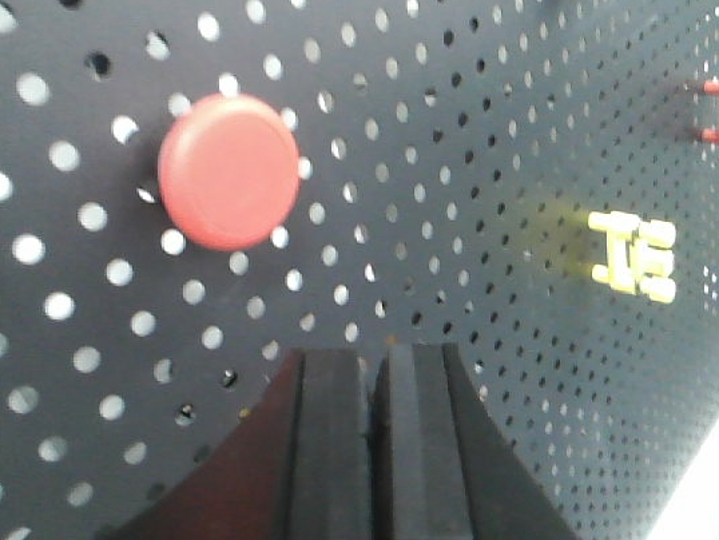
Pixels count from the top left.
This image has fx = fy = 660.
<question>How far is the red button at (229, 173) from where the picture was taken, in inches? Just the number.</question>
<answer>6.7</answer>
<question>Which one is deeper in the image, the spot at (587, 123) or the spot at (688, 310)?</question>
<answer>spot at (688, 310)</answer>
<question>Please compute the straight-line distance between the red button at (229, 173) and the spot at (136, 493). Answer in inches. Just the number.</question>
<answer>3.8</answer>
<question>Guess how far the spot at (366, 142) is from the lens. Answer in inches. Just the number.</question>
<answer>8.9</answer>
<question>Need depth of the spot at (124, 448) from the camera. Answer in inches. Just the number.</question>
<answer>7.4</answer>
<question>Range to the spot at (136, 493), in inches? Just the number.</question>
<answer>7.6</answer>
<question>For this image, is the spot at (205, 32) less than 3.3 in away from the camera? (Y/N)</question>
<answer>N</answer>
<question>How far from the camera would you say the spot at (108, 122) is, in inches? Just the number.</question>
<answer>6.5</answer>
